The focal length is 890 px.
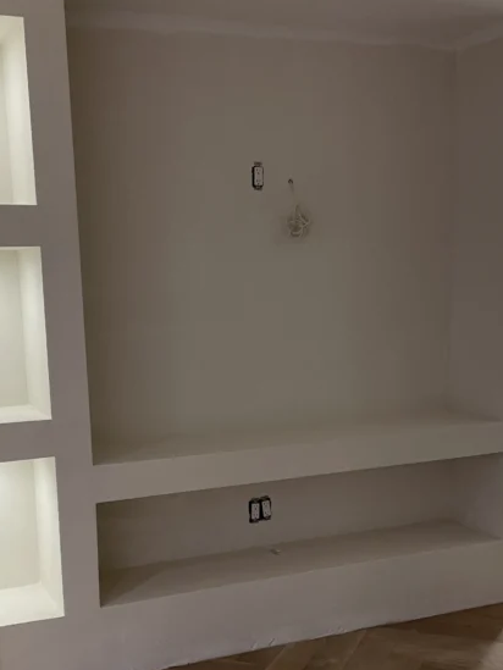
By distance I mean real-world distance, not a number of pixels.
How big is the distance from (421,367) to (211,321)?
3.48ft

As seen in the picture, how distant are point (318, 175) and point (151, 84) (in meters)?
0.79

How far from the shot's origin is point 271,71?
12.4 ft

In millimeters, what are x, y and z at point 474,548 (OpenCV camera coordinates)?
(962, 920, 3725)

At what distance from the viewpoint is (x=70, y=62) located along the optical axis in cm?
345

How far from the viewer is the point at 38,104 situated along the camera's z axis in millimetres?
2976

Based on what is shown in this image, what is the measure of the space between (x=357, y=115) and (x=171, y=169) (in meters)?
0.88

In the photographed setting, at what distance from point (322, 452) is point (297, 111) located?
1.43 meters

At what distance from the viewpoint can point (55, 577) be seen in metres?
3.14

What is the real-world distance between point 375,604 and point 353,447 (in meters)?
0.68

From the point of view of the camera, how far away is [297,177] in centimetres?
384

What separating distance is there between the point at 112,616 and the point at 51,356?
97 cm

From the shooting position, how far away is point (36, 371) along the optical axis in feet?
10.5

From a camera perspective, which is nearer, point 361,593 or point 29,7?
point 29,7

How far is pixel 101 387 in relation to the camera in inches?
139

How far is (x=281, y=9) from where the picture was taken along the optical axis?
11.4ft

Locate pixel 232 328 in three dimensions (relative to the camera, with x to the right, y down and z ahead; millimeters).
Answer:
(-79, -20, 3733)

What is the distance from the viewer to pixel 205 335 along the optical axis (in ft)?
12.1

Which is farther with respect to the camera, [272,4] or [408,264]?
[408,264]

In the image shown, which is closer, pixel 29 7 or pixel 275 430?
pixel 29 7

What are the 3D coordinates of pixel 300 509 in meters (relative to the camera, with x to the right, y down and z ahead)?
(0.22, 0.77, 3.86)
